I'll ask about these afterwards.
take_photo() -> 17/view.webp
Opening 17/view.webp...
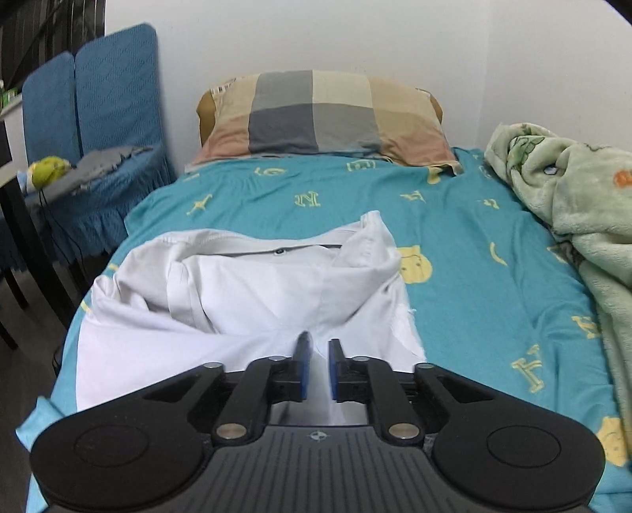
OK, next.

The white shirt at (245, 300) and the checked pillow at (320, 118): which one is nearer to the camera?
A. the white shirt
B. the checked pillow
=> A
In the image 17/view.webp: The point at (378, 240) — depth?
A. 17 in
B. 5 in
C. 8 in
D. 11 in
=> D
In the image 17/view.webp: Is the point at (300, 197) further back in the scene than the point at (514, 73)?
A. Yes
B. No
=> B
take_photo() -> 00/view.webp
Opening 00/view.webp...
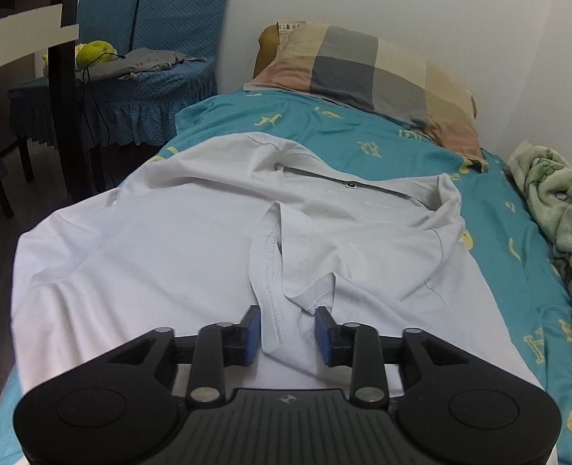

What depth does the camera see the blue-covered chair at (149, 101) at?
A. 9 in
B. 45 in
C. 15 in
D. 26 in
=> D
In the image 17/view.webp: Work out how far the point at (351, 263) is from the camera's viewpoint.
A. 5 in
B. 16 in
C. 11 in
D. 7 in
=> C
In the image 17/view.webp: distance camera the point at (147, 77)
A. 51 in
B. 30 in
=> B
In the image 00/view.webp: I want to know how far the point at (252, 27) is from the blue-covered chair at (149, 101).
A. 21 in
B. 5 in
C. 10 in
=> A
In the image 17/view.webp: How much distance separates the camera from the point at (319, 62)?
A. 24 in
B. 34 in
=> B
